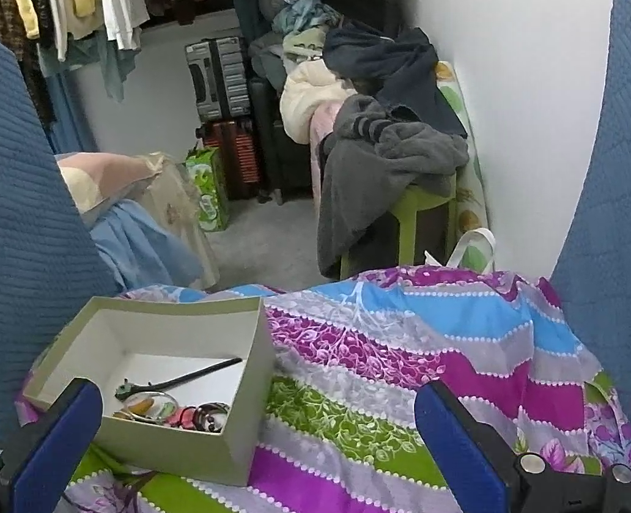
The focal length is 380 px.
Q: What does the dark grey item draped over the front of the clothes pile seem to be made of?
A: It seems to be made of soft fabric.
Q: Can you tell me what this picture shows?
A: An open box holding a few small items sits on a patterned bed cover, with piled clothes and suitcases in the room behind and blue gripper fingers in the foreground.
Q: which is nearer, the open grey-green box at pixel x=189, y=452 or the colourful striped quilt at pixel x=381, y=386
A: open grey-green box
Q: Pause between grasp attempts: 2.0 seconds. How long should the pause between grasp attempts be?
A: The pause should be 2.0 seconds.
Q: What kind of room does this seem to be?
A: It looks like a cluttered bedroom.
